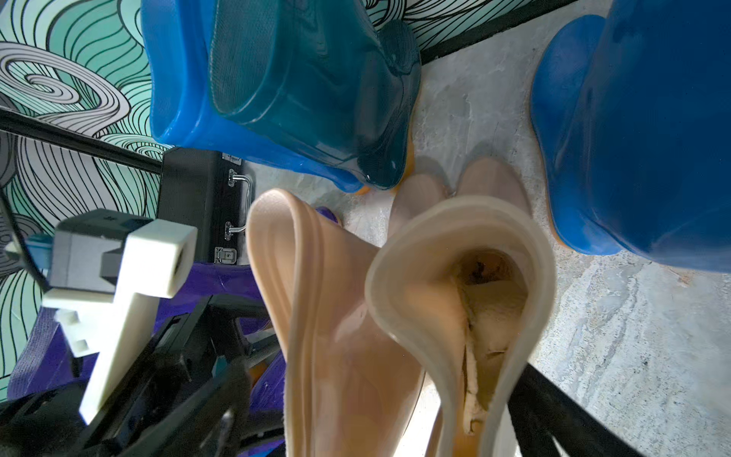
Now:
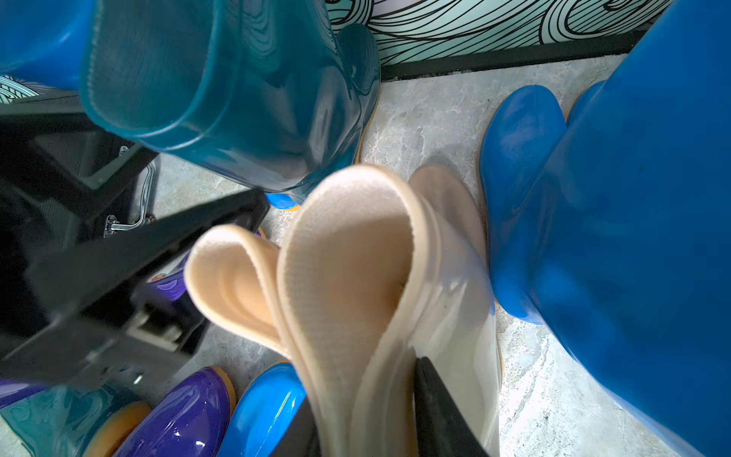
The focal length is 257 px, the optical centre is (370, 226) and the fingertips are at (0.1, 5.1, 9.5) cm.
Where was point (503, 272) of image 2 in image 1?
[561, 203]
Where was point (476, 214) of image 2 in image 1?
[533, 162]
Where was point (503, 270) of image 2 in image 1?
[561, 201]
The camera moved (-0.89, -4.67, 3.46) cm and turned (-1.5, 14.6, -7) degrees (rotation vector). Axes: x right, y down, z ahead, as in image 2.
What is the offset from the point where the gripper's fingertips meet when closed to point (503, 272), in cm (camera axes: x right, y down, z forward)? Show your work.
Match in image 1: (561, 203)
Lens distortion: small, but non-square pixels can throw off triangulation
Depth ≈ 25.1 cm
Right of the camera ≈ 12.9 cm
Down from the camera ≈ 4.2 cm
From the fingertips = (right, down, depth) - fingertips = (12.9, 4.2, 25.1) - (0.1, 5.1, 9.5) = (12.8, -0.9, 15.6) cm
Is that point where the fingertips would close? no
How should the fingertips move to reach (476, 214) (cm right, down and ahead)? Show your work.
Match in image 1: (533, 162)
Lens distortion: small, but non-square pixels can throw off triangulation
Depth ≈ 31.1 cm
Right of the camera = (x - centre x) * depth / focal length = (476 - 370) * 31.1 / 257 = 12.8 cm
Down from the camera = (y - centre y) * depth / focal length = (214 - 226) * 31.1 / 257 = -1.5 cm
From the fingertips = (right, down, depth) - fingertips = (12.8, -1.5, 31.1) - (0.1, 5.1, 9.5) = (12.7, -6.6, 21.6) cm
Is that point where the fingertips would close? no
